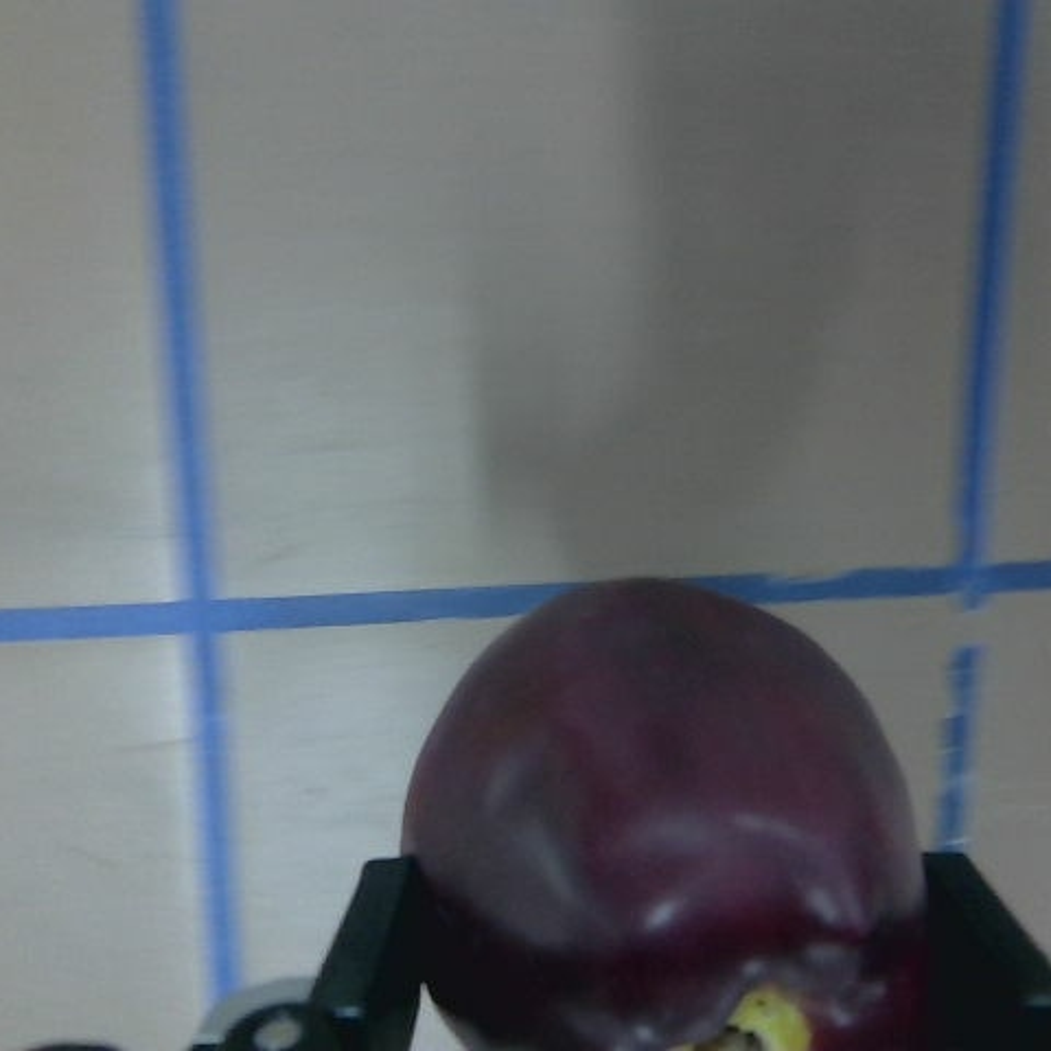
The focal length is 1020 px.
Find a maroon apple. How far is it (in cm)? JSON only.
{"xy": [657, 822], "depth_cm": 11.5}
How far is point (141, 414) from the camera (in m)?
0.290
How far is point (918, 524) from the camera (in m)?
0.319
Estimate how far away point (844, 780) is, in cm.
12.7
